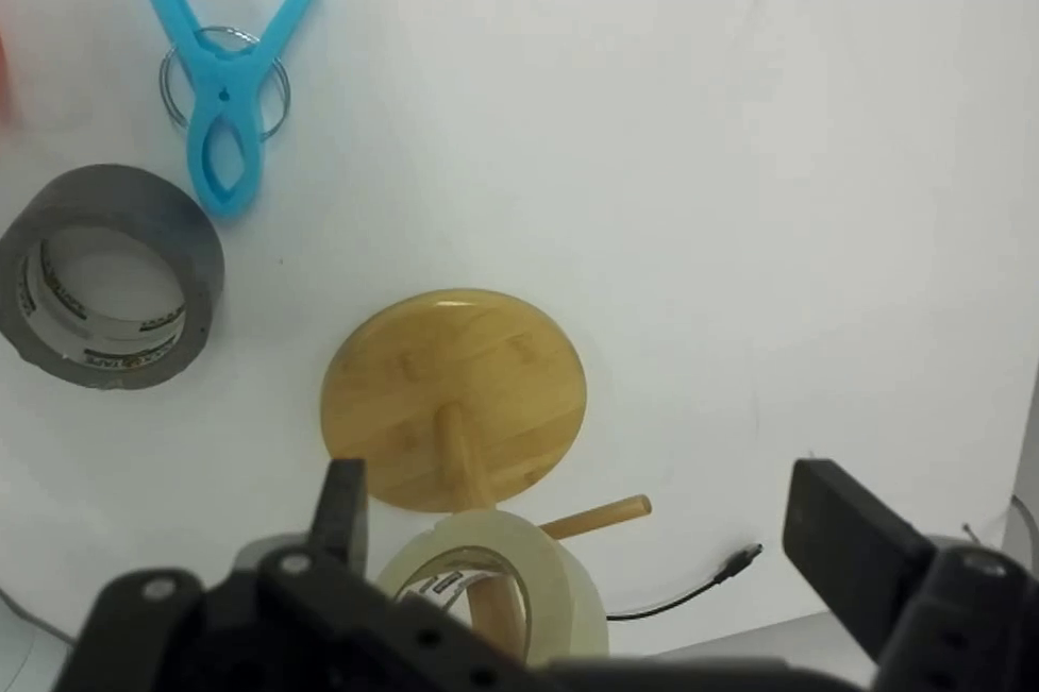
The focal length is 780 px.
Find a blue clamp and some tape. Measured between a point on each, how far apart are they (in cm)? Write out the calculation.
Blue clamp: at (228, 72), depth ~ 34.2 cm
Tape: at (109, 203), depth ~ 35.3 cm
Gap across the image ~ 7.9 cm
Depth gap = 35.3 - 34.2 = 1.1 cm
Straight-line distance = sqrt(gap across the image**2 + depth gap**2) = sqrt(7.9**2 + 1.1**2) = 8.0 cm
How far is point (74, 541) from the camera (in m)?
0.525
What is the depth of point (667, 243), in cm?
43.2
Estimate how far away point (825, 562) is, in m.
0.143
